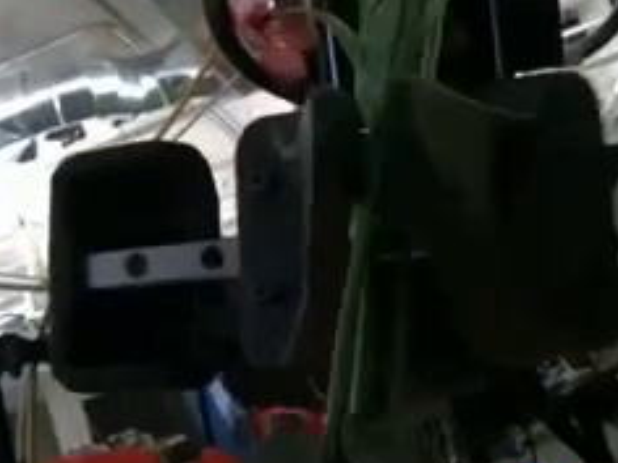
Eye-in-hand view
* **depth to the point at [27, 137]:** 404.3 cm
* **depth to the point at [127, 160]:** 20.9 cm
* **depth to the point at [569, 184]:** 16.6 cm
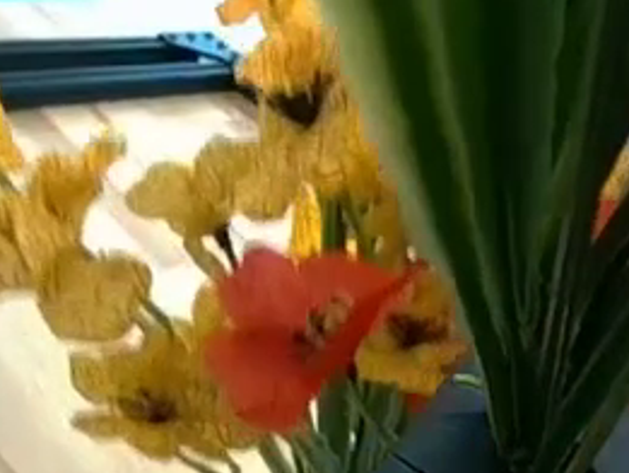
* **depth to the point at [507, 56]:** 6.8 cm
* **depth to the point at [20, 438]:** 39.7 cm
* **depth to the point at [574, 305]:** 7.5 cm
